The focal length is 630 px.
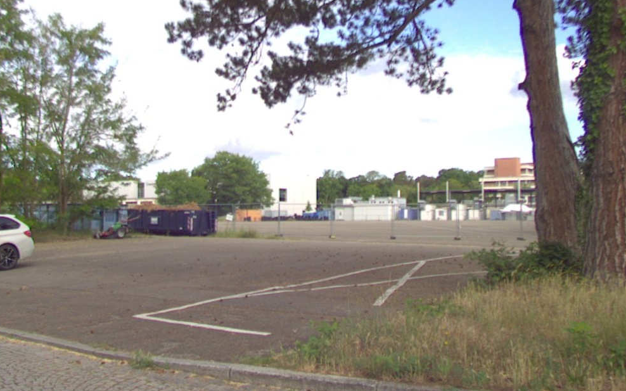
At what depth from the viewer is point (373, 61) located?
13.2 metres

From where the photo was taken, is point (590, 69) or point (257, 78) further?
point (257, 78)

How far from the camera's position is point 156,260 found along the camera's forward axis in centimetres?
1792

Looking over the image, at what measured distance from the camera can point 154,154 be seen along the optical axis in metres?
28.2

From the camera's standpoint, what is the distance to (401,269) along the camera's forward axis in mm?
14858

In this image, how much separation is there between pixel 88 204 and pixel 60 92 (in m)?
5.59

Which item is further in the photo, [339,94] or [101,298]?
[339,94]

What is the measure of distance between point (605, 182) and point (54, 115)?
24.2 m

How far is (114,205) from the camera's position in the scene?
92.1 ft

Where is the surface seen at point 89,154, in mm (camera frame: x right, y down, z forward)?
(-11503, -2039, 31340)

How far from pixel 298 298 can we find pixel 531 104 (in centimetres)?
501

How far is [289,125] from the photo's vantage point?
14841mm

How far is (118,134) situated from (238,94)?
15196mm

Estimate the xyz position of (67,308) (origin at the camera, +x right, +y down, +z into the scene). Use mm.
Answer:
(-3955, 1769, 9790)

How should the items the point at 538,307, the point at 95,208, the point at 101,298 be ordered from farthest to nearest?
the point at 95,208, the point at 101,298, the point at 538,307

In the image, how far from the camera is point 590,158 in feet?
32.9

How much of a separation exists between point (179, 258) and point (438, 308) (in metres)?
11.0

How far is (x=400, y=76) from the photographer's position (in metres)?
16.6

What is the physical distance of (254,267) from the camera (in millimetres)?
15514

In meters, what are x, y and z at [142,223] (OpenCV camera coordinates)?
(-10.76, 1.70, 38.85)

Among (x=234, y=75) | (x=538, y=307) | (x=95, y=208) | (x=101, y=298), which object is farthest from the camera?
(x=95, y=208)

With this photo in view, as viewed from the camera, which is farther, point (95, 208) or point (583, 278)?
point (95, 208)

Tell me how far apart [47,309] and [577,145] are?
8669mm
